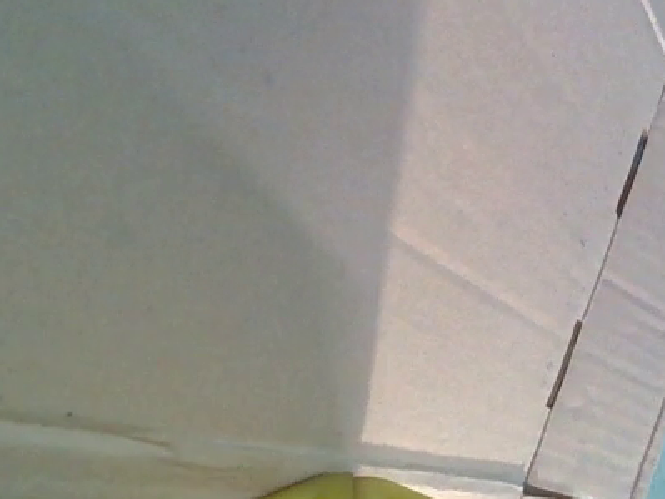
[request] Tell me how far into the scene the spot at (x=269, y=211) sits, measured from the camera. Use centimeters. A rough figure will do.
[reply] Roughly 8 cm.
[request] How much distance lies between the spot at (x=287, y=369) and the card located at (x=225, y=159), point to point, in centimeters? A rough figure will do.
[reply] Approximately 3 cm.
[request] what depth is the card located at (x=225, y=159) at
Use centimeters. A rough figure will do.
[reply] About 8 cm from the camera.
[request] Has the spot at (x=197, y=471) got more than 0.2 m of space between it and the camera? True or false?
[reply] false
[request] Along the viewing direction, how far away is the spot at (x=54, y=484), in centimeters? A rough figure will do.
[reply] Around 7 cm.
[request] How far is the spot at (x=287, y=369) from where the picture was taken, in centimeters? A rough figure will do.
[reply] 9 cm or so.
